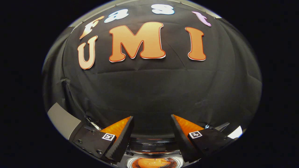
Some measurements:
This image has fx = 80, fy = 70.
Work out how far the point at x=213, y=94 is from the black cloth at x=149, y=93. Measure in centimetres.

63.1 cm

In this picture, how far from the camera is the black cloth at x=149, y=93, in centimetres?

52.7 cm

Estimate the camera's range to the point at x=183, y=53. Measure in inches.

16.2 in

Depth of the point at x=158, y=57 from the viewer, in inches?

16.7 in

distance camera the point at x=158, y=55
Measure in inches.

16.5 in

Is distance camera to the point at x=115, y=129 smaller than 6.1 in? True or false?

true

